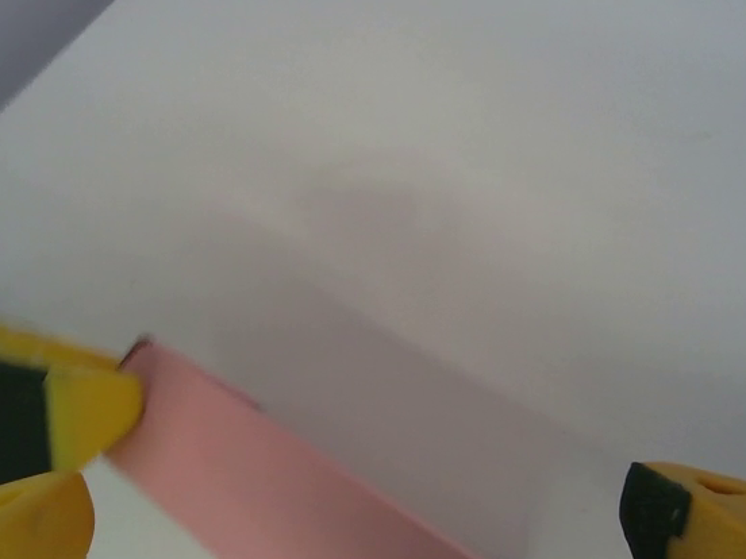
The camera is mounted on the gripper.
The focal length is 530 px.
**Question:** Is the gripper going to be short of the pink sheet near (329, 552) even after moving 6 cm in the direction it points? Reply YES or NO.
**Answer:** NO

